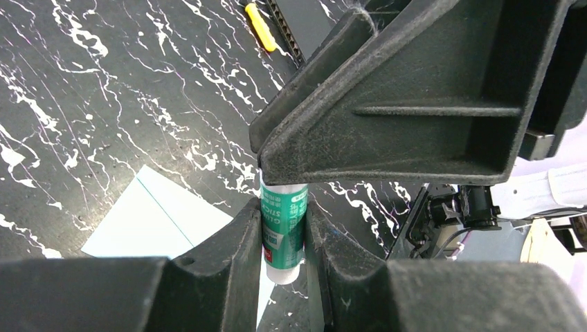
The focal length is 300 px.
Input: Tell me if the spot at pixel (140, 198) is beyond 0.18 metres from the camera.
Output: yes
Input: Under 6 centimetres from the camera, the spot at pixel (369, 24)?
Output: no
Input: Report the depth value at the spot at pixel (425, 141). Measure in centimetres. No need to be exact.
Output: 10 centimetres
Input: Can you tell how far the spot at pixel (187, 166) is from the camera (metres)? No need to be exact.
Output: 0.38 metres
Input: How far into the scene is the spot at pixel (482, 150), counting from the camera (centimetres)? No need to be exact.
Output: 10 centimetres
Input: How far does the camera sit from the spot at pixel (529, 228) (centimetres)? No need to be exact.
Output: 83 centimetres
